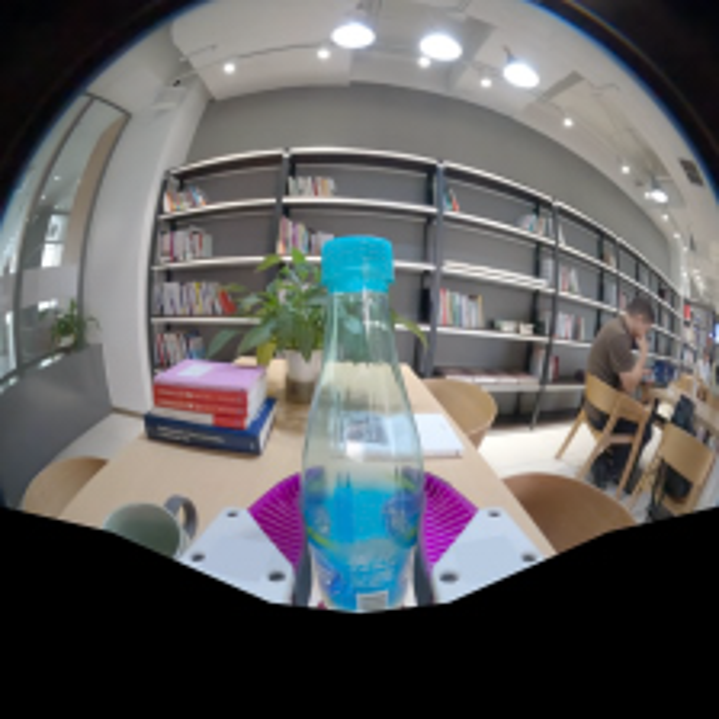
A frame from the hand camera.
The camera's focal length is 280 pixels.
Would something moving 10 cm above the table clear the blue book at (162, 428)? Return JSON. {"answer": true}
